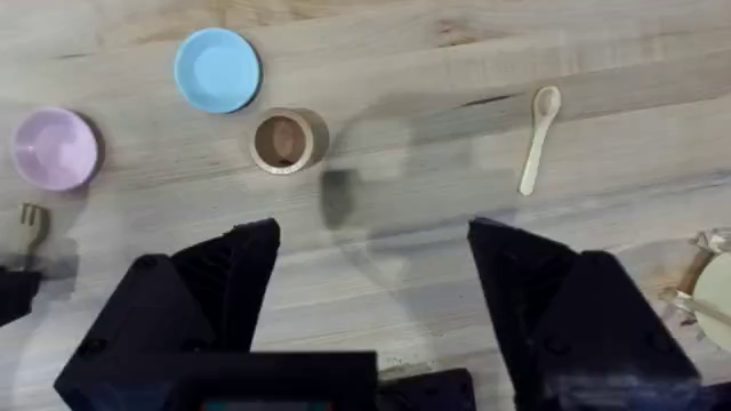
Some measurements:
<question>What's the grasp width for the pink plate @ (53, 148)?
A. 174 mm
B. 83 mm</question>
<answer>B</answer>
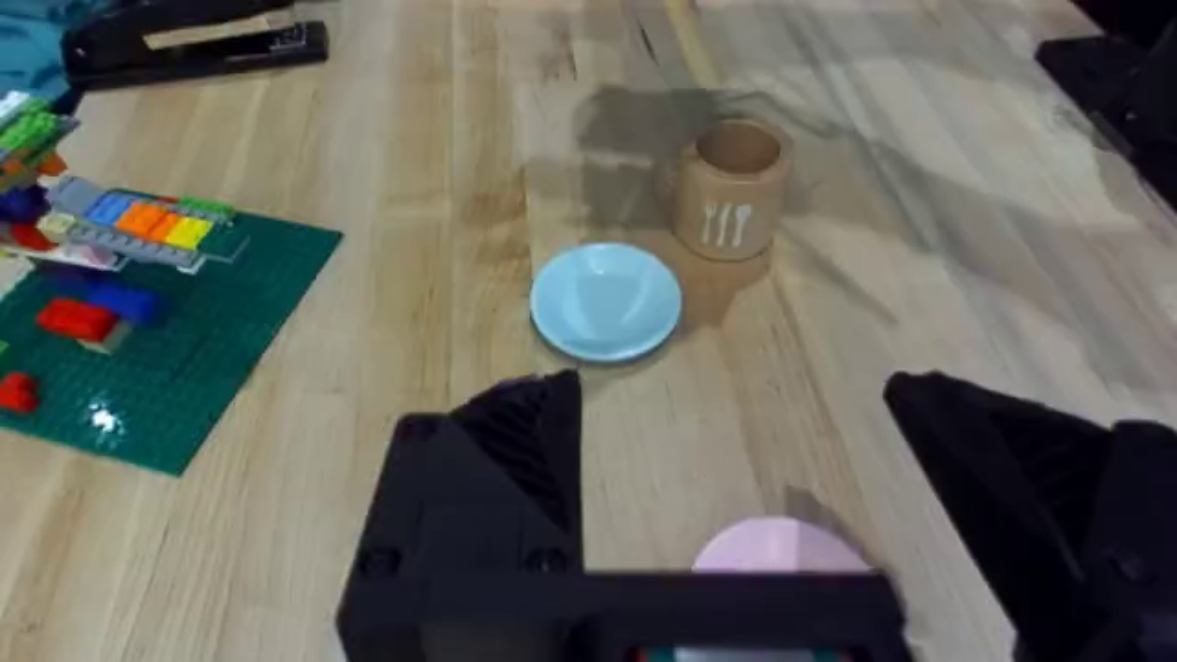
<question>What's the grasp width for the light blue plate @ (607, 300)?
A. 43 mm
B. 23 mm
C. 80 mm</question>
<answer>C</answer>
